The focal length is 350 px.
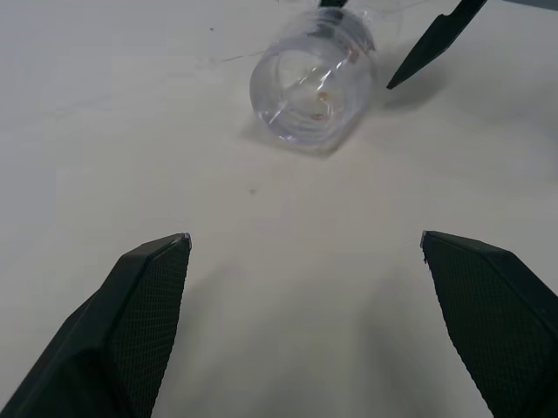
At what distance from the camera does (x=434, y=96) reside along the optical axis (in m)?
0.267

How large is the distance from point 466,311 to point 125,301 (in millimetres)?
75

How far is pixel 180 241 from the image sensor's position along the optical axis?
0.094 m

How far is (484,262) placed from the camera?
74 millimetres

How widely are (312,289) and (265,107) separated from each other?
13.8cm

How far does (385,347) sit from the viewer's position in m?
0.118

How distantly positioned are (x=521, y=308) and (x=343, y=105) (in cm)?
18.9

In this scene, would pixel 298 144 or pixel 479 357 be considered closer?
pixel 479 357

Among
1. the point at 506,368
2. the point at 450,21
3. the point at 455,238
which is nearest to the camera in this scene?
the point at 506,368

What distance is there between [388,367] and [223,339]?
0.054 metres

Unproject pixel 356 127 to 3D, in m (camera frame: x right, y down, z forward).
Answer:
(0.054, -0.057, 0.236)

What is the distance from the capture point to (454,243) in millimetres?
87

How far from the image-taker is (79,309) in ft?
0.243

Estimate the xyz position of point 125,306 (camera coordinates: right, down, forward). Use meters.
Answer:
(-0.028, 0.018, 0.063)

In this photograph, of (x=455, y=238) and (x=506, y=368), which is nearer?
(x=506, y=368)

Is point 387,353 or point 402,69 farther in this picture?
point 402,69

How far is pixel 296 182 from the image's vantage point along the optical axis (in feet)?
0.644

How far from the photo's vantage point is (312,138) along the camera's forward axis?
22.2 centimetres

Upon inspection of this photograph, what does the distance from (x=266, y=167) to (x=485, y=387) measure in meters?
0.155

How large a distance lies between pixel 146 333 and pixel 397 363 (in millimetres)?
82

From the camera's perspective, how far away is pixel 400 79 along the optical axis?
0.226 meters

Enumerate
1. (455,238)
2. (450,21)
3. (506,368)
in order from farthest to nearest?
(450,21)
(455,238)
(506,368)

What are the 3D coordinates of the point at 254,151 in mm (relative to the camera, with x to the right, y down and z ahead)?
(-14, -36, 214)
